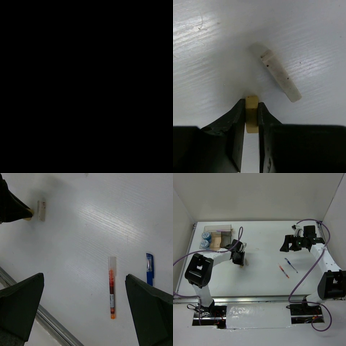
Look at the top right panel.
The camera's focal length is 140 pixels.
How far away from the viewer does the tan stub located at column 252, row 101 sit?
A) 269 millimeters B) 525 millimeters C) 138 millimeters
C) 138 millimeters
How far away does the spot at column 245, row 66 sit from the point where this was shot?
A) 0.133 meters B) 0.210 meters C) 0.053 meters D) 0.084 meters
A) 0.133 meters
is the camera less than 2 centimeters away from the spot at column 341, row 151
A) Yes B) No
B) No
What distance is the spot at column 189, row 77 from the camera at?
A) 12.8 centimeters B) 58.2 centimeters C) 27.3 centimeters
A) 12.8 centimeters
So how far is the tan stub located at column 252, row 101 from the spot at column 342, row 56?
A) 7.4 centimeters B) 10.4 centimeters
B) 10.4 centimeters
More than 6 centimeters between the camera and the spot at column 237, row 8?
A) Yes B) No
A) Yes
